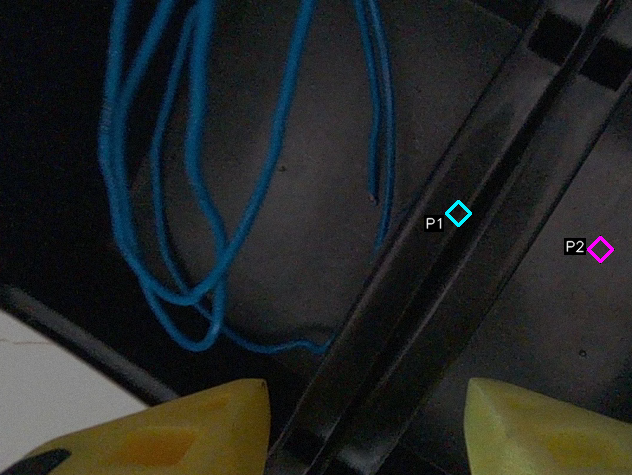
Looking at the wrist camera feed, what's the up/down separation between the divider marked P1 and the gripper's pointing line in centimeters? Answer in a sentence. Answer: You need 4.0 centimeters up.
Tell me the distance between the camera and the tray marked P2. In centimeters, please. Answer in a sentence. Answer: It's roughly 15.0 centimeters from the lens.
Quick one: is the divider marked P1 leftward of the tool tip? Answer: no
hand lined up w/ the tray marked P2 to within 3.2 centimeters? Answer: no
